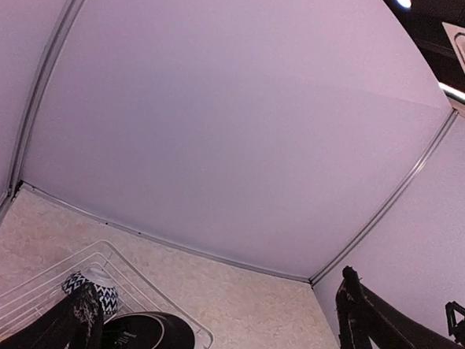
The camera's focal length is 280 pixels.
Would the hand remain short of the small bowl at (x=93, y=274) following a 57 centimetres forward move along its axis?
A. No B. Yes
A
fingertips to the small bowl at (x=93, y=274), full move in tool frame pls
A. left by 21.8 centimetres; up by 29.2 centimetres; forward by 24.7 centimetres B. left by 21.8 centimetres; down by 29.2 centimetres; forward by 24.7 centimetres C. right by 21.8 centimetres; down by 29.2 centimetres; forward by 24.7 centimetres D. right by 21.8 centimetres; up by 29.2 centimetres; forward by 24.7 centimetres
B
